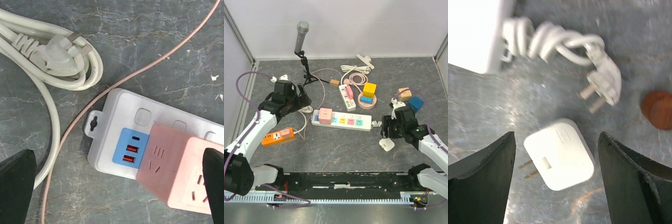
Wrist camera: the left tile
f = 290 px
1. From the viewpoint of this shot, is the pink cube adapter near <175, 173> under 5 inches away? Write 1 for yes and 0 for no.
0
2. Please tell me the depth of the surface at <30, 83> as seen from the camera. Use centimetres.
26.3 centimetres.
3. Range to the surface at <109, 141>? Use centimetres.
26.3 centimetres.
